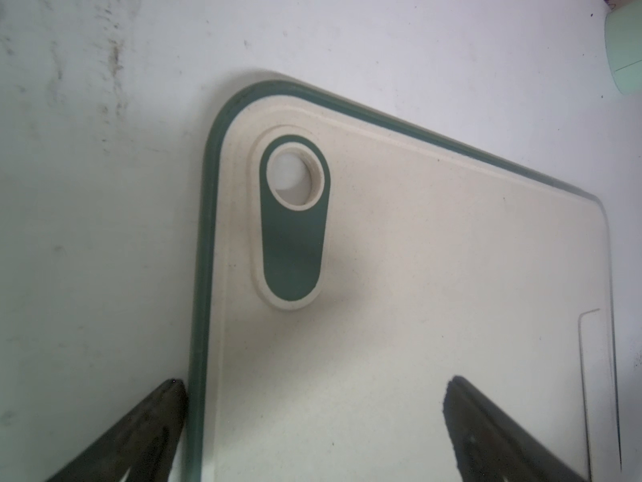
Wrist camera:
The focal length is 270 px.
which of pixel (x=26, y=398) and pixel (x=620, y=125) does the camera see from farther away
Pixel (x=620, y=125), by depth.
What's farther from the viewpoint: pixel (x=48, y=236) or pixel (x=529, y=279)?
Pixel (x=529, y=279) is further.
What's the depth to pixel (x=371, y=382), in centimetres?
Depth: 13.6 cm.
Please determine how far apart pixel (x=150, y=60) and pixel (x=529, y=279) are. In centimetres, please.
It's about 26.9 cm.
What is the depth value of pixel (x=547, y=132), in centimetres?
It's about 24.5 cm away.
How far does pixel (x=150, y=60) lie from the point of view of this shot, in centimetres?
9.6 cm from the camera.
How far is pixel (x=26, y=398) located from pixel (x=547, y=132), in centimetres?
Looks like 36.2 cm.
